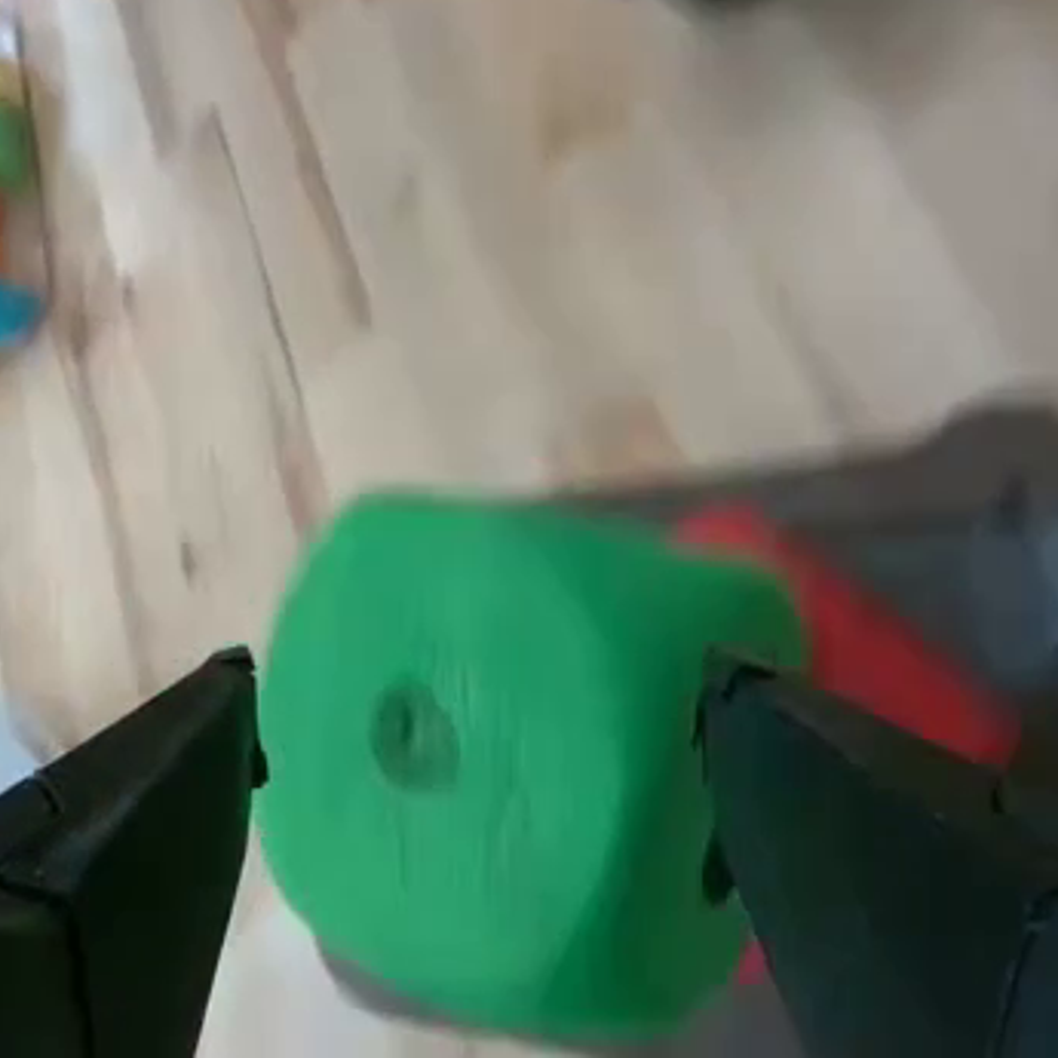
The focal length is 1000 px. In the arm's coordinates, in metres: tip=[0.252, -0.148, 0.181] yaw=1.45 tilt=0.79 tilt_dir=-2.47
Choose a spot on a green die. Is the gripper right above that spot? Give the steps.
Green die: pixel (507, 768)
Where the gripper would land: (603, 688)
Error right in the image: about -0.015 m
Error up in the image: about -0.011 m
Image right, in the arm's axes = (cos(yaw), sin(yaw)) = (cos(1.45), sin(1.45)) = (0.121, 0.993)
Image up, in the arm's axes = (-sin(yaw), cos(yaw)) = (-0.993, 0.121)
Move = error right * image right + error up * image up = -0.015 * (0.121, 0.993) + (-0.011) * (-0.993, 0.121) = (0.009, -0.016) m
New position = tip + move = (0.252, -0.148) + (0.009, -0.016) = (0.261, -0.164) m
Length of the move = sqrt(0.009^2 + (-0.016)^2) = 0.018 m
Lined up (within 0.02 m)? 0.018 < 0.02, so yes
